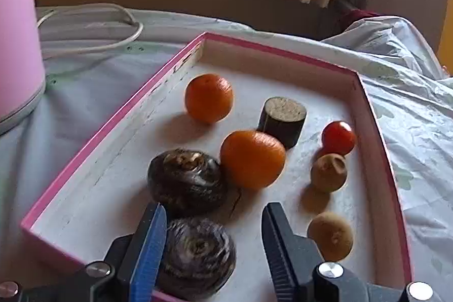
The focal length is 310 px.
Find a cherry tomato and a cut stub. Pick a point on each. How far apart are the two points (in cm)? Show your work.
Cherry tomato: at (338, 137), depth ≈ 23.0 cm
Cut stub: at (282, 115), depth ≈ 23.3 cm
Gap across the image ≈ 4.8 cm
Depth gap = 23.3 - 23.0 = 0.3 cm
Total distance = √(gap across the image² + depth gap²) = √(4.8² + 0.3²) = 4.8 cm
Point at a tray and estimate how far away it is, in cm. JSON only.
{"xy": [362, 146], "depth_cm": 25.6}
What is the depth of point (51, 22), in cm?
40.2
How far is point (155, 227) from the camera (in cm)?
9.8
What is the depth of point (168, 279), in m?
0.122
